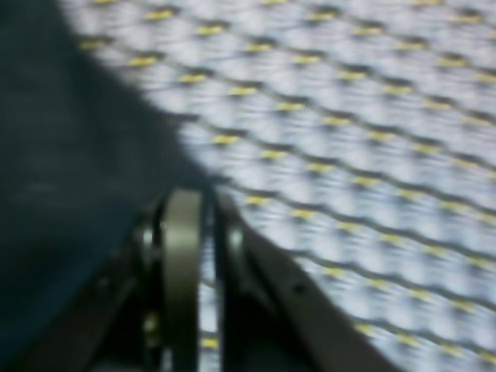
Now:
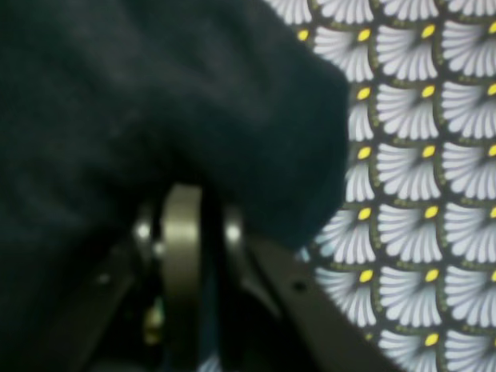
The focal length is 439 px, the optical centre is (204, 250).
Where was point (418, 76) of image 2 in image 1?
[298, 200]
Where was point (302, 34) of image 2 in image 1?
[220, 138]
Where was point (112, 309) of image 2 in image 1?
on the gripper
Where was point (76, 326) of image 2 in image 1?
on the gripper
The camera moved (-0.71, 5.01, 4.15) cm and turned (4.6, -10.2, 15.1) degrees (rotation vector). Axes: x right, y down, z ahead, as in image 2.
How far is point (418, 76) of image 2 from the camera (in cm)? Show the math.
Match in image 1: (298, 200)
Lens distortion: small
Without the rotation = (298, 200) rotated by (-4.6, 10.2, -15.1) degrees = (369, 199)
Parallax in y = 199 - 76 = 123 px
Pixels from centre = 199 - 250 = -51 px
Depth = (focal length * move down - pixels from centre * move ahead) / parallax = (439 * 5.01 - (-51) * 4.15) / 123 = (2199.39 - (-211.65)) / 123 = 2411.04 / 123 = 19.6 cm
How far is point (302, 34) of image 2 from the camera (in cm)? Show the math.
Match in image 1: (220, 138)
Lens distortion: small
Without the rotation = (220, 138) rotated by (-4.6, 10.2, -15.1) degrees = (272, 162)
Parallax in y = 162 - 34 = 128 px
Pixels from centre = 162 - 250 = -88 px
Depth = (focal length * move down - pixels from centre * move ahead) / parallax = (439 * 5.01 - (-88) * 4.15) / 128 = (2199.39 - (-365.2)) / 128 = 2564.59 / 128 = 20.0 cm
